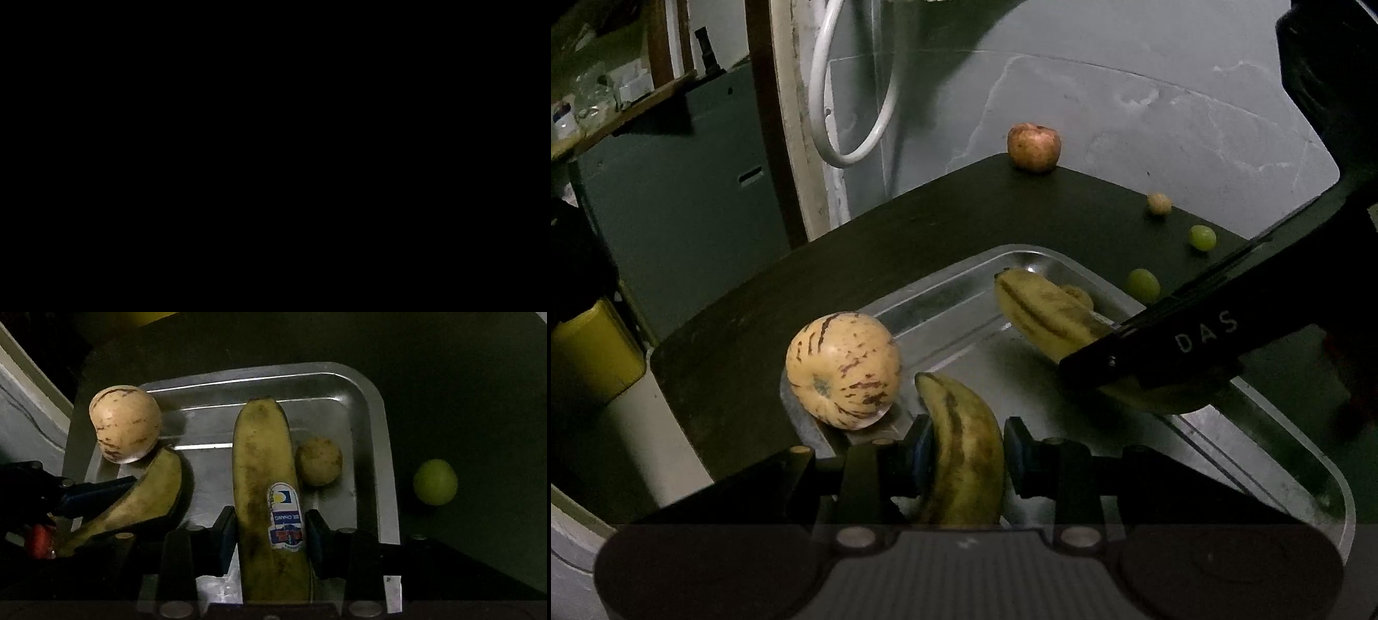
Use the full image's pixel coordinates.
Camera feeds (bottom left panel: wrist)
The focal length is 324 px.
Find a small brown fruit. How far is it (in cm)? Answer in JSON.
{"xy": [318, 461], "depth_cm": 16.9}
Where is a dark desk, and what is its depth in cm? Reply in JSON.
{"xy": [419, 365], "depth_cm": 22.2}
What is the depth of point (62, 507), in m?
0.151
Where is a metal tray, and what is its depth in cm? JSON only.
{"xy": [371, 408], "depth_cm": 19.1}
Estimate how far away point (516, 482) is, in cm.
16.1
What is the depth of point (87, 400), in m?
0.272
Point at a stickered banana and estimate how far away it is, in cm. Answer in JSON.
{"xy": [263, 469], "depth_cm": 14.2}
